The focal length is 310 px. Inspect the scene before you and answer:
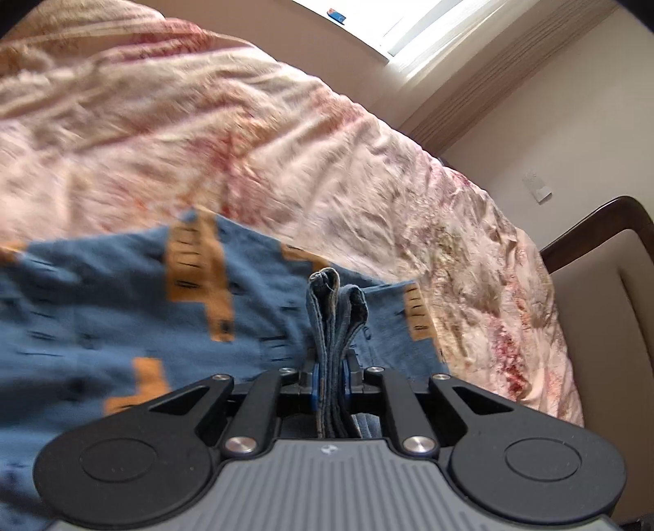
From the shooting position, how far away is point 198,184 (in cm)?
21.2

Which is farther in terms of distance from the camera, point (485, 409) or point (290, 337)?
point (290, 337)

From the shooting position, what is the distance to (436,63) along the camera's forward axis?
119.3cm

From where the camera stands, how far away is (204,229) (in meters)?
0.189

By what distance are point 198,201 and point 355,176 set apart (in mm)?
214

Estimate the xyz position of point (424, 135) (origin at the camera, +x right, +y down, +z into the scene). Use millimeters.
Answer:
(541, -861, 1555)

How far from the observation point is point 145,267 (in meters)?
0.152

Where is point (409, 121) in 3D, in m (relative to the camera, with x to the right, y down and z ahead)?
(0.436, -0.912, 1.484)

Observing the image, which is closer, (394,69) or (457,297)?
(457,297)

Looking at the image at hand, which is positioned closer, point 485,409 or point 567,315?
point 485,409

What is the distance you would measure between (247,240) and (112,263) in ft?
0.328

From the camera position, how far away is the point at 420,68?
1231mm

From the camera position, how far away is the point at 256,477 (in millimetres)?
51

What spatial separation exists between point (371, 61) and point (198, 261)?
5.161ft

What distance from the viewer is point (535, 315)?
0.627 m

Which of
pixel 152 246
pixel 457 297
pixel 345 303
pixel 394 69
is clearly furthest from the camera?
pixel 394 69

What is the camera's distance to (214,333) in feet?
0.563

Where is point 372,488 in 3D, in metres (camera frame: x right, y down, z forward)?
(0.008, 0.039, 0.048)

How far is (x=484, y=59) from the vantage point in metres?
1.123

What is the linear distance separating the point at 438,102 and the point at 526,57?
64.5 cm

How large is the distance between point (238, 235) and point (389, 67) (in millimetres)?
1598

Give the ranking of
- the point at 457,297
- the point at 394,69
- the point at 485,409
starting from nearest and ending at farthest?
the point at 485,409 → the point at 457,297 → the point at 394,69

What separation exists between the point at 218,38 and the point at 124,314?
385mm
